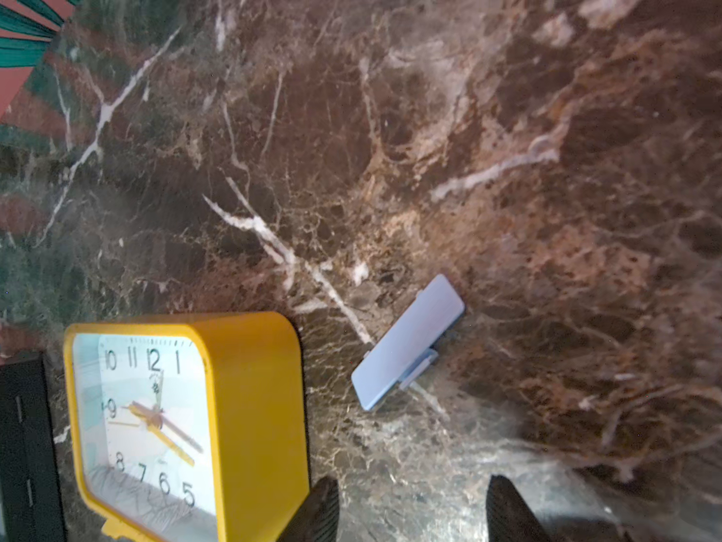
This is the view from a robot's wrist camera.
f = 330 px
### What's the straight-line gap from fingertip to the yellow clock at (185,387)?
About 11.7 centimeters.

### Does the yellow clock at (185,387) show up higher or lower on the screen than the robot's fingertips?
Higher.

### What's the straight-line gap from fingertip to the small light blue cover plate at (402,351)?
About 4.5 centimeters.

